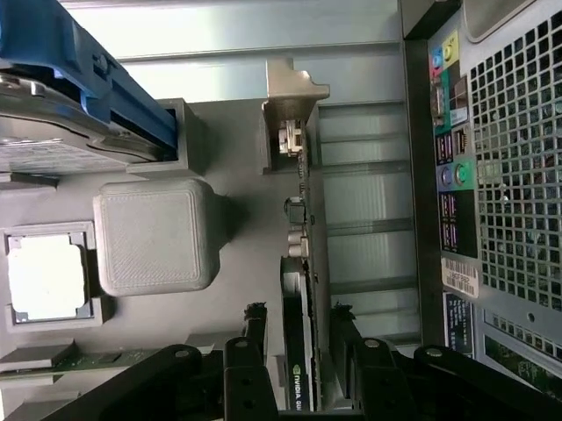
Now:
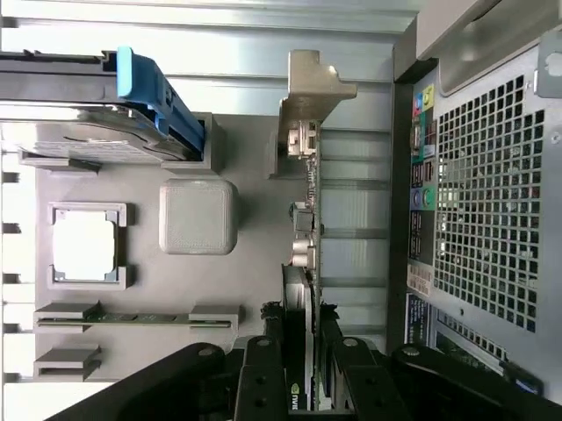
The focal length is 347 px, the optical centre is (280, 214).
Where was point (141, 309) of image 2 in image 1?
[126, 345]
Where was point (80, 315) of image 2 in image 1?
[48, 363]
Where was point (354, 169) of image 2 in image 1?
[364, 151]
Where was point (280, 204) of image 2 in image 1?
[277, 202]
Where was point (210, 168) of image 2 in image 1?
[187, 168]
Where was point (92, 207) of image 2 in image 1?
[51, 229]
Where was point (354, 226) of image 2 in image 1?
[370, 218]
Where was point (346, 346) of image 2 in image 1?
on the gripper
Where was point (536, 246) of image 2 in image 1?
out of view
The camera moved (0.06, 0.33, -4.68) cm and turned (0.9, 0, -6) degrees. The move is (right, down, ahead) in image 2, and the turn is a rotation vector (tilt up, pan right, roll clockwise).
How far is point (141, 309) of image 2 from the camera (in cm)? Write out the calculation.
In image 1: (126, 345)
Lens distortion: small
Without the rotation = (126, 345) rotated by (-0.9, 0, 6) degrees = (112, 334)
Shift in x = 112 − 141 = -29 px
Pixels from centre = 112 − 280 = -168 px
Depth = (focal length × move right − pixels from centre × move ahead) / shift = (347 × 0.06 − (-168) × (-4.68)) / (-29) = (20.82 − 786.24) / (-29) = -765.42 / (-29) = 26.4 cm
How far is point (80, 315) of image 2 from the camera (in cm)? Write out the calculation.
In image 1: (48, 363)
Lens distortion: small
Without the rotation = (48, 363) rotated by (-0.9, 0, 6) degrees = (32, 344)
Shift in x = 32 − 80 = -48 px
Pixels from centre = 32 − 280 = -248 px
Depth = (focal length × move right − pixels from centre × move ahead) / shift = (347 × 0.06 − (-248) × (-4.68)) / (-48) = (20.82 − 1160.64) / (-48) = -1139.82 / (-48) = 23.7 cm
